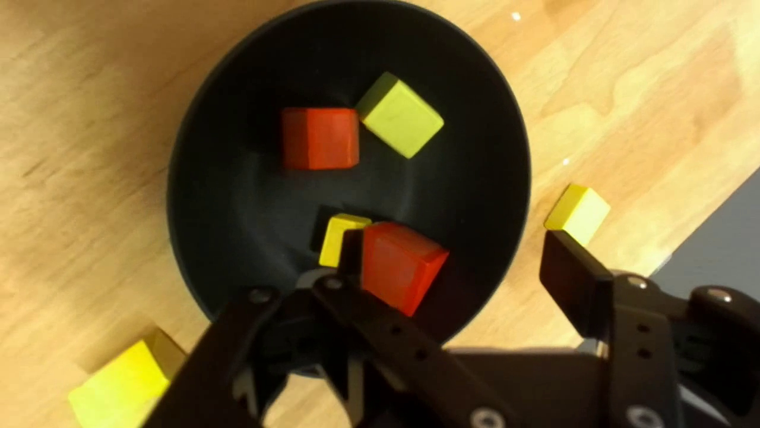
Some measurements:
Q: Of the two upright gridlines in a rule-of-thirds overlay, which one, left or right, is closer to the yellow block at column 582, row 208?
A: right
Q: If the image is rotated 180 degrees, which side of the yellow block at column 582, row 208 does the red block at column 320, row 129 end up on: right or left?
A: right
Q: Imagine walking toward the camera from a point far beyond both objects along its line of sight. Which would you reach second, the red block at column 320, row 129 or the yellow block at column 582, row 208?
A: the red block
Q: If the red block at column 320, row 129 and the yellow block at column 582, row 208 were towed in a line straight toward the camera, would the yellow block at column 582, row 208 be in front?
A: no
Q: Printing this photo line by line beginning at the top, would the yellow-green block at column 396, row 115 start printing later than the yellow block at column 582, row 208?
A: no
